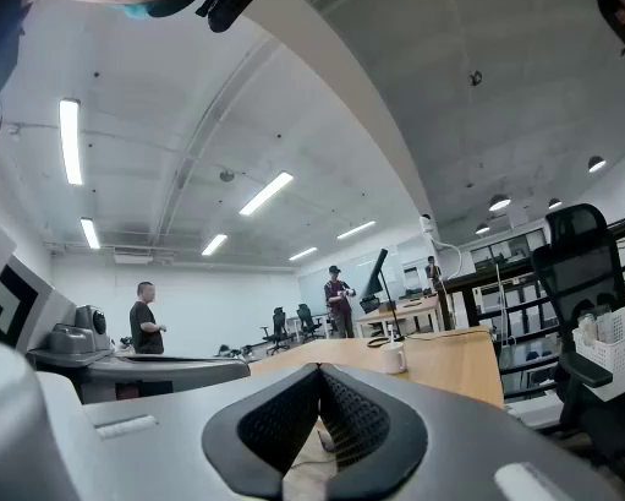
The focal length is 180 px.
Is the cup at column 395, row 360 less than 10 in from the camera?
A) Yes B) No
B) No
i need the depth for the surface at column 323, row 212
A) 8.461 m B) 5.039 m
B) 5.039 m
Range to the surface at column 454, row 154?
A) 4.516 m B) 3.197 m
B) 3.197 m
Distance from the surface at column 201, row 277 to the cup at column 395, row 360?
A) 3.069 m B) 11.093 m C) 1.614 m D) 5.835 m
D) 5.835 m
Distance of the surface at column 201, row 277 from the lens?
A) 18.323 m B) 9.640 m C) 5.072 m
C) 5.072 m
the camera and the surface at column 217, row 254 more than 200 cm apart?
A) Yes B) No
A) Yes
